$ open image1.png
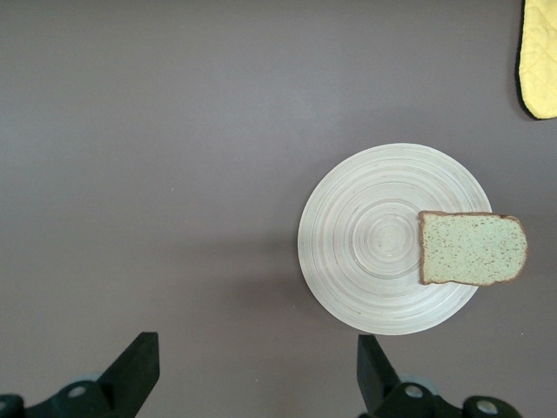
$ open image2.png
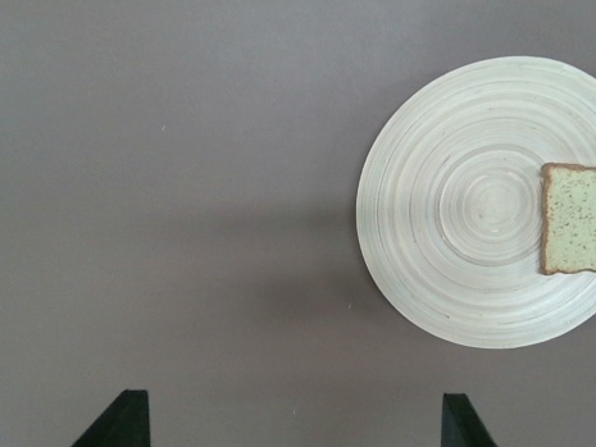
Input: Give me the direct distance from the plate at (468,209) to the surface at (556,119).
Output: roughly 12.4 cm
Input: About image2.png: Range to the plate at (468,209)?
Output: roughly 51.6 cm
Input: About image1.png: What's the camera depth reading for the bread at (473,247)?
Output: roughly 49.6 cm
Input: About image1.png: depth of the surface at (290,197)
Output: roughly 54.6 cm
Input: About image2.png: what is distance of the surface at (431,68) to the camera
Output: roughly 49.5 cm
